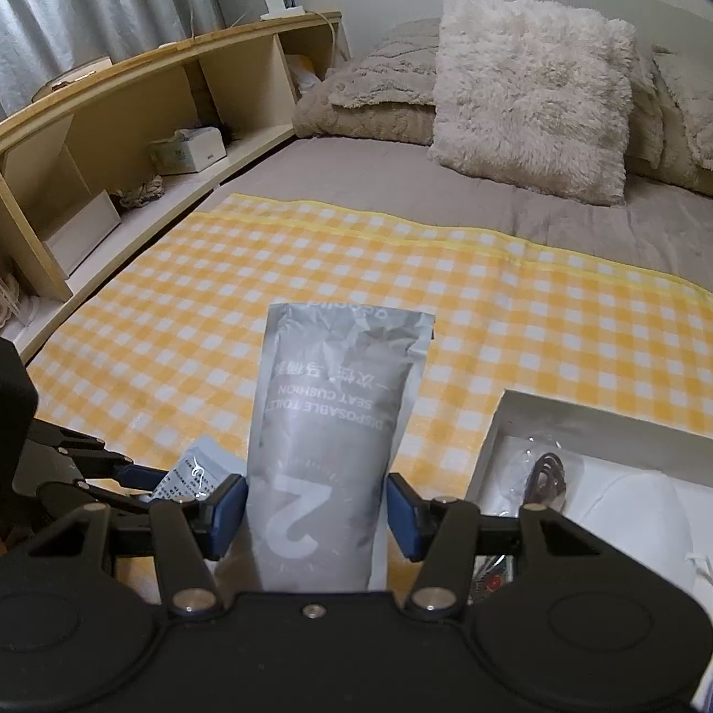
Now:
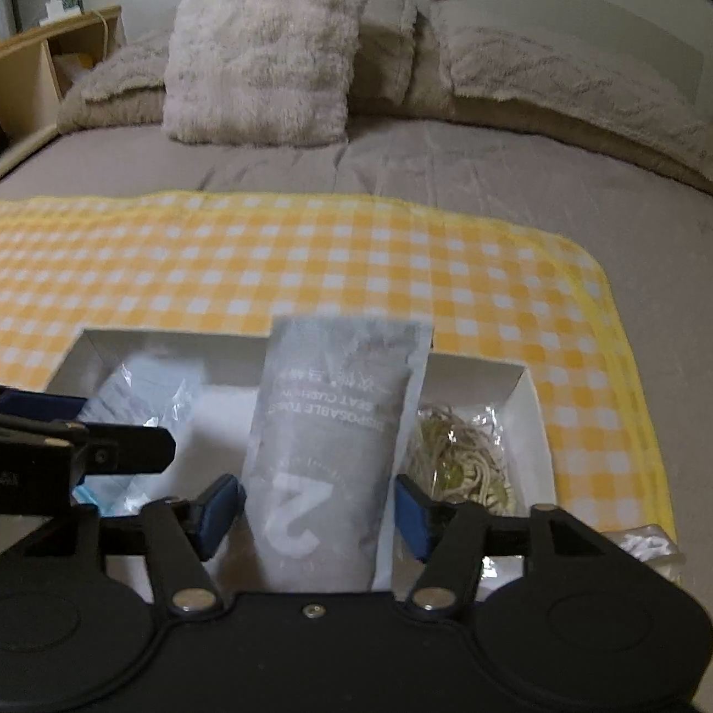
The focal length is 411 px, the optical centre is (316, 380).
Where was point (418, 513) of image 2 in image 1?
on the gripper
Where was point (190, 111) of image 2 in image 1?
[473, 141]
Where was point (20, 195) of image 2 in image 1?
[279, 194]
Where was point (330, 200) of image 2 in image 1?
[646, 275]
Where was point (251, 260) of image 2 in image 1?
[603, 329]
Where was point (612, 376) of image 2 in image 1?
out of view
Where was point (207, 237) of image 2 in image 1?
[550, 293]
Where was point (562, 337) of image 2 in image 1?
out of view
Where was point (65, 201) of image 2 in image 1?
[350, 213]
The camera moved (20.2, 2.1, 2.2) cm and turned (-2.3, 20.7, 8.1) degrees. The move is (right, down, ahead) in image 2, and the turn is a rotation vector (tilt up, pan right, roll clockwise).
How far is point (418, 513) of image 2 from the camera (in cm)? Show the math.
Match in image 1: it moves with the camera, so can't triangulate
Estimated depth ≈ 10.6 cm
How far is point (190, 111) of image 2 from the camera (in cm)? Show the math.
Match in image 1: (473, 141)
Lens distortion: too large to triangulate
Estimated depth ≈ 56.2 cm
